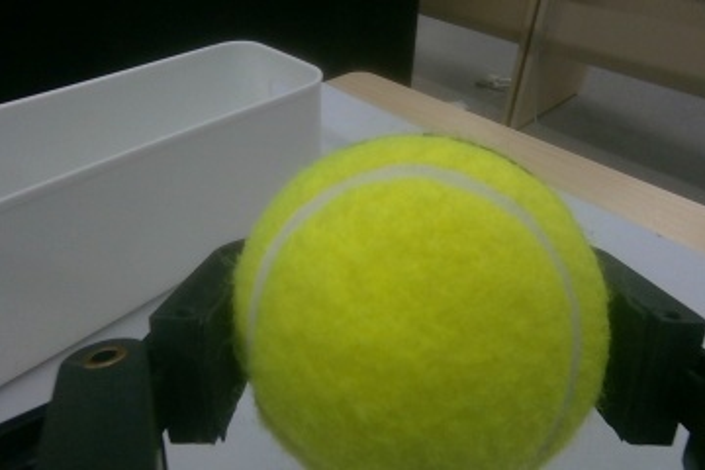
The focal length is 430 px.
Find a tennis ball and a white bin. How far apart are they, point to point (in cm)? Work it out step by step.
Tennis ball: pixel (422, 300), depth ≈ 6.0 cm
White bin: pixel (122, 171), depth ≈ 19.2 cm
Offset in the image plane ≈ 12.5 cm
Depth offset = 19.2 - 6.0 = 13.2 cm
Straight-line distance = sqrt(offset in the image plane^2 + depth offset^2) = sqrt(12.5^2 + 13.2^2) = 18.2 cm
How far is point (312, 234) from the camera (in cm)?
6.4
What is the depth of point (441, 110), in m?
0.481
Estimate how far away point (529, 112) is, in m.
1.747
